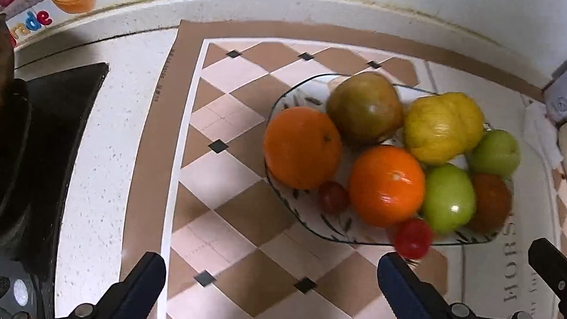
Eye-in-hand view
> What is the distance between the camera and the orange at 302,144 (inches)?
The camera is 7.0 in from the orange at 302,144.
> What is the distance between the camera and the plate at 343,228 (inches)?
The camera is 7.9 in from the plate at 343,228.
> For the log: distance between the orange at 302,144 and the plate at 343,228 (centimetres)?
That's roughly 7.6 cm.
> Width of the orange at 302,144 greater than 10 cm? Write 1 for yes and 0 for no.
0
